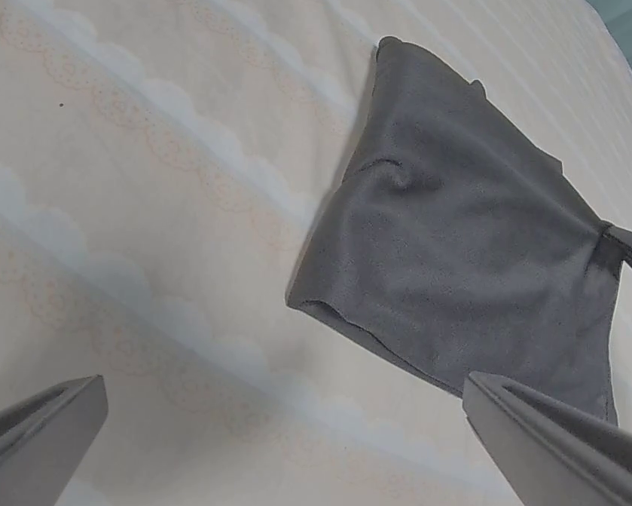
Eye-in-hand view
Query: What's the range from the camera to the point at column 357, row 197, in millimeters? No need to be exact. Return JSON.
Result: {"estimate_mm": 186}
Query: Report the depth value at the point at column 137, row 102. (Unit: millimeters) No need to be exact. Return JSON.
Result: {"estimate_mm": 150}
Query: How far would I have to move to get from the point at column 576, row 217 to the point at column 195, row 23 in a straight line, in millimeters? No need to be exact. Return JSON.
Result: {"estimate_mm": 323}
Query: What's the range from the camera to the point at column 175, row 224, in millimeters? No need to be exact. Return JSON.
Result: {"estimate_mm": 151}
